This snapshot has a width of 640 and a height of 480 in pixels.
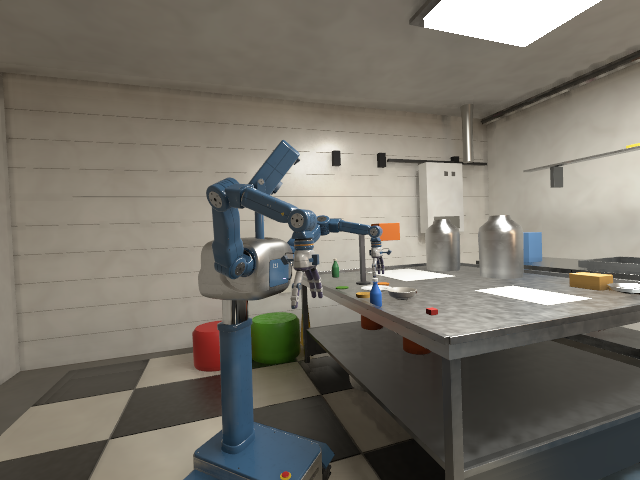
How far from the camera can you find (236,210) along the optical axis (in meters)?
1.149

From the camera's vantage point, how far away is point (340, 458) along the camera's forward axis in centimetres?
185.2

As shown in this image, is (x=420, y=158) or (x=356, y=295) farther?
(x=420, y=158)

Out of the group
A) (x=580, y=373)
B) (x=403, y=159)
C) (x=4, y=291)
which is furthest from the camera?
(x=403, y=159)

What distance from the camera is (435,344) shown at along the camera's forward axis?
4.133 feet

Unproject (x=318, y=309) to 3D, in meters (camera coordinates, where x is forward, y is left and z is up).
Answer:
(4.371, 0.020, -0.945)

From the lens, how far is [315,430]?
212.3cm

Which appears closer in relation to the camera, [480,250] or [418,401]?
[418,401]

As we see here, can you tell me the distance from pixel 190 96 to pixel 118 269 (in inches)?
85.71

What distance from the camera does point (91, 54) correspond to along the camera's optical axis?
9.847ft

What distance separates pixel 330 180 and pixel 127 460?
352.8cm

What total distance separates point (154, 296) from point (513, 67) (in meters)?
4.811

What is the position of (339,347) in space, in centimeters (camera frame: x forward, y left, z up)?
(268.1, -16.3, -89.7)

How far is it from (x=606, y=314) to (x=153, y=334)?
4.019m

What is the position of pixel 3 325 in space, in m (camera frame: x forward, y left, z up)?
(3.103, 3.056, -0.826)

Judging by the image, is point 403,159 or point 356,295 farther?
point 403,159

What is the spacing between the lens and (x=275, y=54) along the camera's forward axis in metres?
3.122

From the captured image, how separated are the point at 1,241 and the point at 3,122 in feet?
3.975

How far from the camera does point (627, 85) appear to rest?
348.4 centimetres

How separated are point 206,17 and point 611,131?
14.358 ft

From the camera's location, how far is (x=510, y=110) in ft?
15.313

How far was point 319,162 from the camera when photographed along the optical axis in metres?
4.359

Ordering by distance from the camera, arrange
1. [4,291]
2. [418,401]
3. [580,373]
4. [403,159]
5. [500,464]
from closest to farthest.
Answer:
[500,464] < [418,401] < [580,373] < [4,291] < [403,159]
